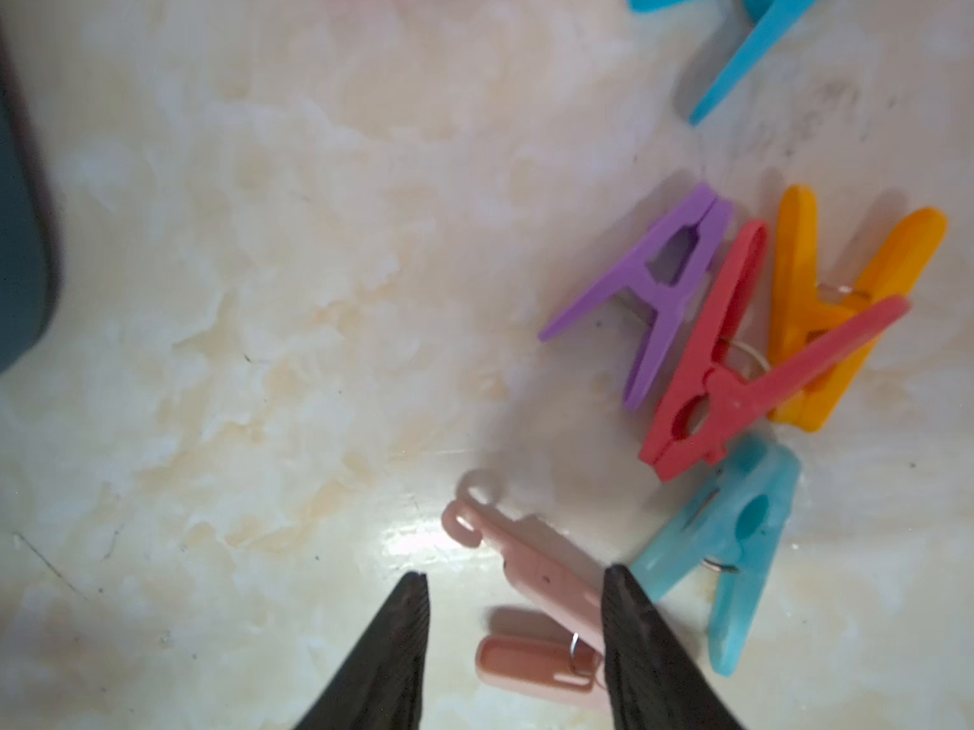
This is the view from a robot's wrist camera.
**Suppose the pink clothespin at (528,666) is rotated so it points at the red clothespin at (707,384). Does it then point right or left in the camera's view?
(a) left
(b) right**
b

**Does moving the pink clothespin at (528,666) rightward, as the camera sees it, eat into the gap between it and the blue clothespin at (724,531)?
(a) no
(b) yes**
b

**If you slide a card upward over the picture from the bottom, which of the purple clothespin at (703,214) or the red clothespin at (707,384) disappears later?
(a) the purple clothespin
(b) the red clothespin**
a

